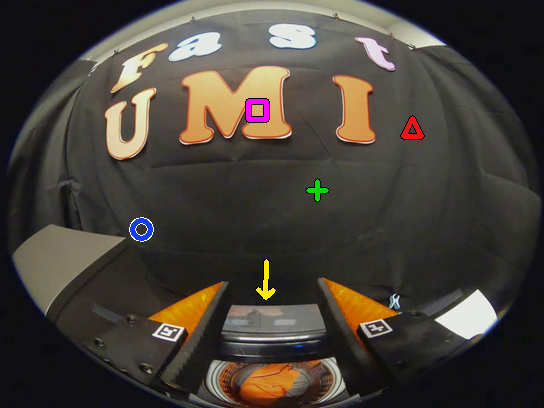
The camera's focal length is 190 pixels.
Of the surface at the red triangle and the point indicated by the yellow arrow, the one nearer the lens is the surface at the red triangle.
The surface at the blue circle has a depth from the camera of 70 centimeters.
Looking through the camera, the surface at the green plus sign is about 65 centimeters away.
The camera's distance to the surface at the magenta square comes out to 55 centimeters.
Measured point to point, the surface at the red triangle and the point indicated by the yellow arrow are 115 centimeters apart.
